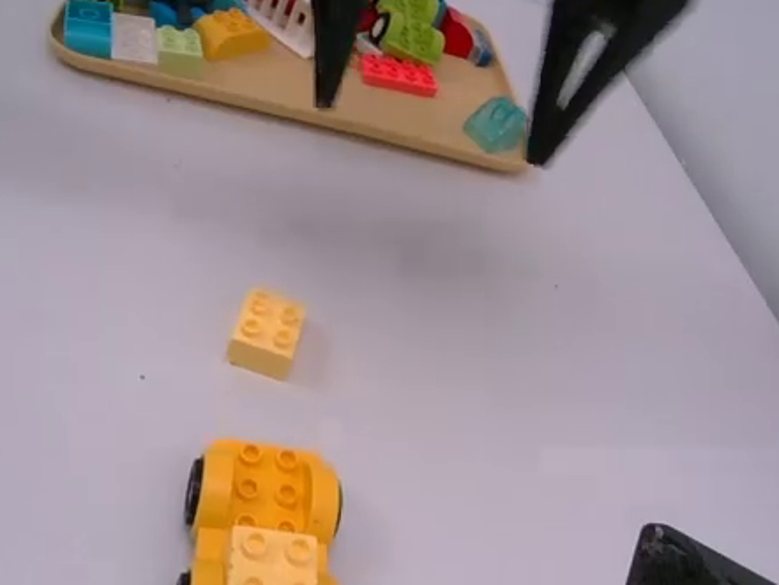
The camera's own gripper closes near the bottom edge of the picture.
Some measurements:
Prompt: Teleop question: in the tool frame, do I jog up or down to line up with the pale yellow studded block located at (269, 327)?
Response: Down

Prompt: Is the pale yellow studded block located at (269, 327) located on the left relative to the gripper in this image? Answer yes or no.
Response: Yes

